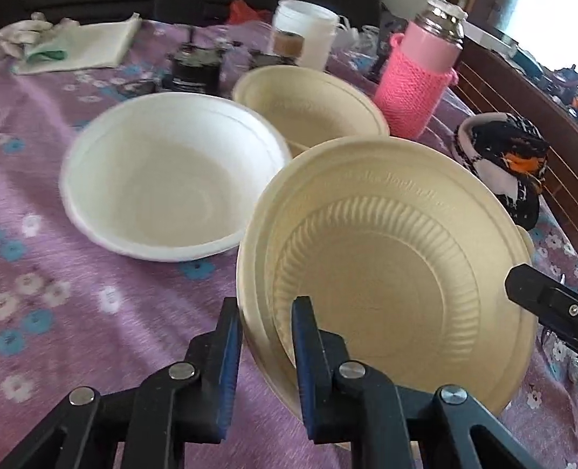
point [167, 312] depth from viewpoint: 0.185 meters
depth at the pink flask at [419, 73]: 0.323 meters
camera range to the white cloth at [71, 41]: 0.374 meters
